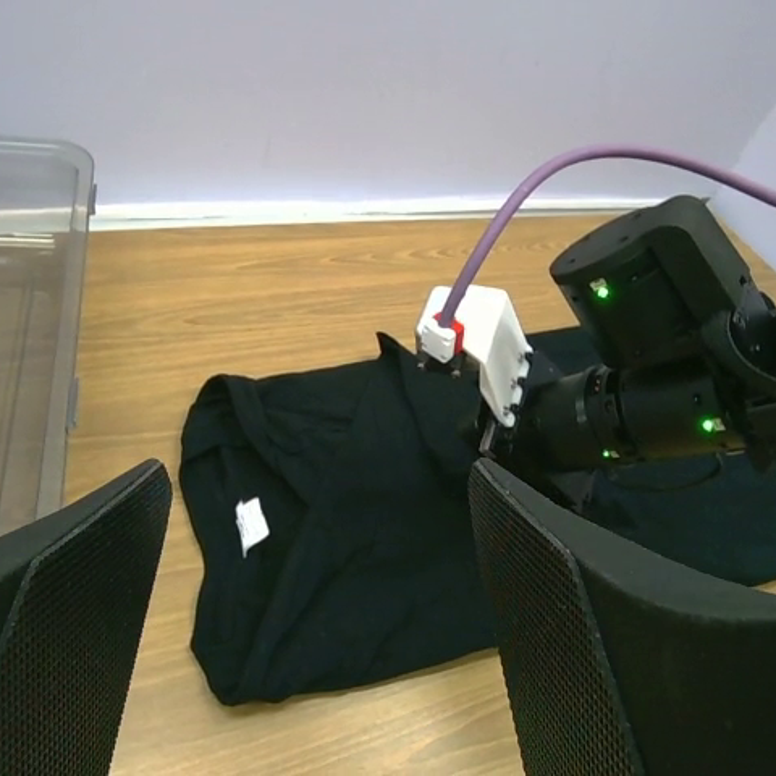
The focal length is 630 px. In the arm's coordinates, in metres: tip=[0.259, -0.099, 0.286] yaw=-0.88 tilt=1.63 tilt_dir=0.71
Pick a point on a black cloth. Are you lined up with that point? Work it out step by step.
Black cloth: at (361, 590)
Going straight down, the gripper lands at: (247, 755)
Gap right in the image ≈ 0.066 m
Gap up in the image ≈ 0.100 m
Image right, in the arm's axes = (cos(yaw), sin(yaw)) = (cos(-0.88), sin(-0.88)) = (0.637, -0.771)
Image up, in the arm's axes = (-sin(yaw), cos(yaw)) = (0.771, 0.637)
Move = gap right × image right + gap up × image up = 0.066 × (0.637, -0.771) + 0.100 × (0.771, 0.637) = (0.119, 0.013) m
Goal = tip + move = (0.259, -0.099) + (0.119, 0.013) = (0.378, -0.086) m
Length of the move = √(0.119² + 0.013²) = 0.120 m
Lined up (within 0.02 m)? 0.120 ≥ 0.02, so no
